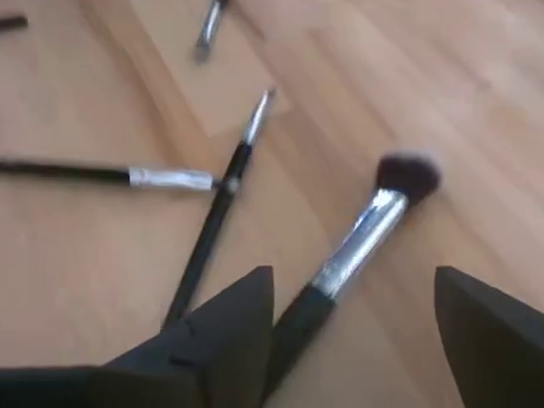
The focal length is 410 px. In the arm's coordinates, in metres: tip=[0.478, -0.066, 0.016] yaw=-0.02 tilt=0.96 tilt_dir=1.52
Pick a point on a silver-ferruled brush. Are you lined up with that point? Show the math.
Silver-ferruled brush: pixel (364, 242)
Spot straight below the gripper: (347, 323)
Gap right in the image ≈ 0.006 m
Gap up in the image ≈ 0.025 m
Image right, in the arm's axes = (cos(yaw), sin(yaw)) = (cos(-0.02), sin(-0.02)) = (1.000, -0.020)
Image up, in the arm's axes = (-sin(yaw), cos(yaw)) = (0.020, 1.000)
Move = gap right * image right + gap up * image up = 0.006 * (1.000, -0.020) + 0.025 * (0.020, 1.000) = (0.007, 0.025) m
New position = tip + move = (0.478, -0.066) + (0.007, 0.025) = (0.485, -0.041) m
Length of the move = sqrt(0.007^2 + 0.025^2) = 0.026 m
Lined up (within 0.02 m)? 0.026 >= 0.02, so no
